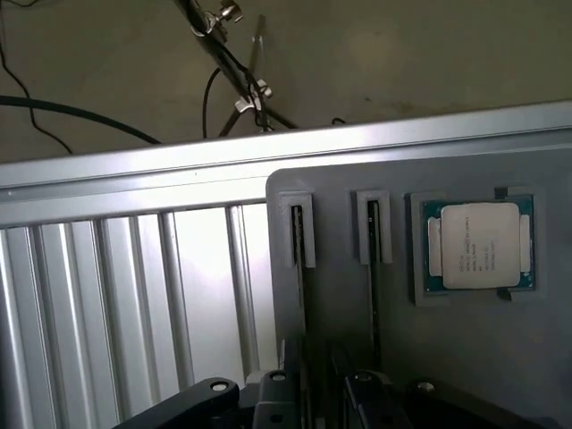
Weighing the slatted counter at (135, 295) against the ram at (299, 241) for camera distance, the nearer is the ram.
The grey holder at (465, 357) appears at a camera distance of 18.8 centimetres.
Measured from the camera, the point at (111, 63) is 108.1 centimetres away.
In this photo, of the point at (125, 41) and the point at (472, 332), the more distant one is the point at (125, 41).
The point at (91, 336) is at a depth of 20.7 centimetres.
